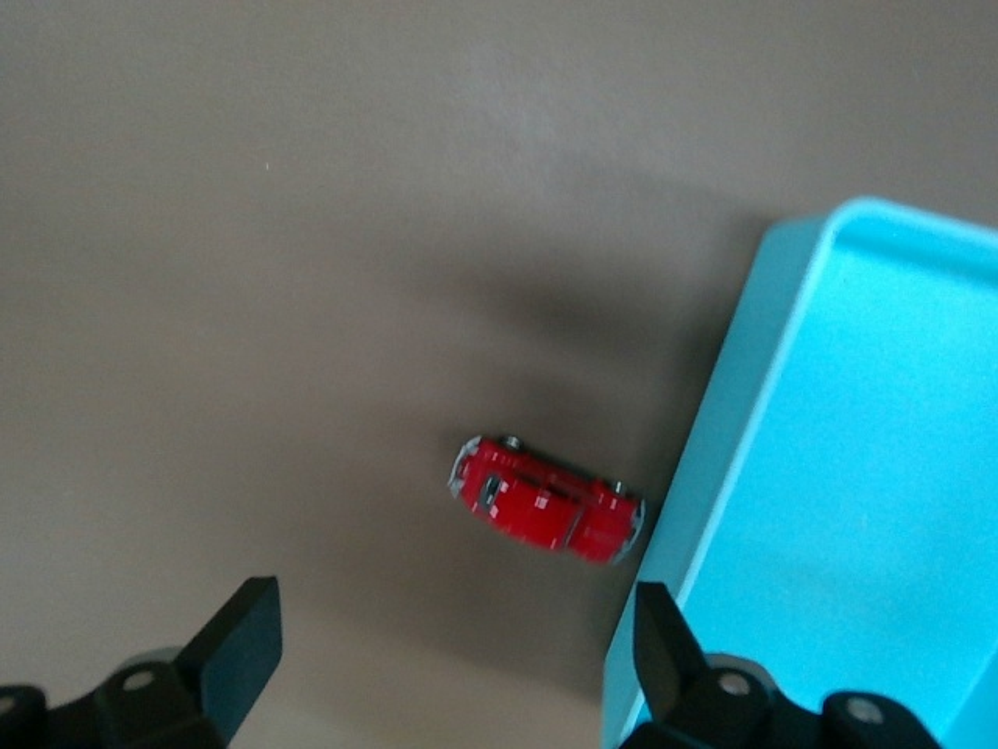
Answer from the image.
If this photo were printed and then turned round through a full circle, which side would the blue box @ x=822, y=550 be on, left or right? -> right
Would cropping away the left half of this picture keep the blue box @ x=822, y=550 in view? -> yes
